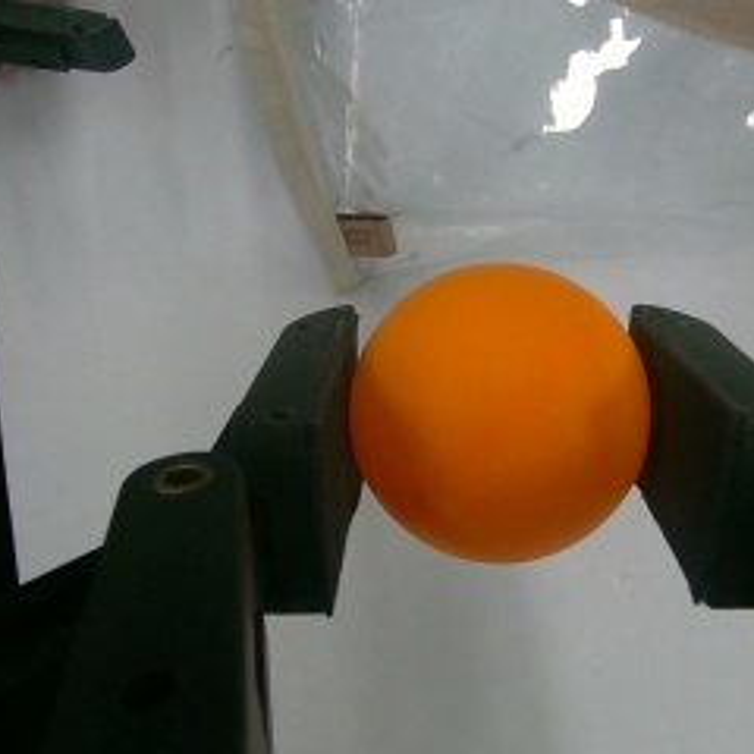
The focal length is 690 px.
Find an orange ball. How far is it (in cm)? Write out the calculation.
Position in the image: (497, 397)
Edge pixels: (395, 308), (606, 519)
Apparent size = √((606 - 395)² + (519 - 308)²) = 298 px
Physical size ≈ 4.1 cm
Depth = focal length × physical size / apparent size = 690 × 4.1 / 298 = 9.5 cm
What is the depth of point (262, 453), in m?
0.08
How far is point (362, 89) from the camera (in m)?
0.29
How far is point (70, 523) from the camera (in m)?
0.29
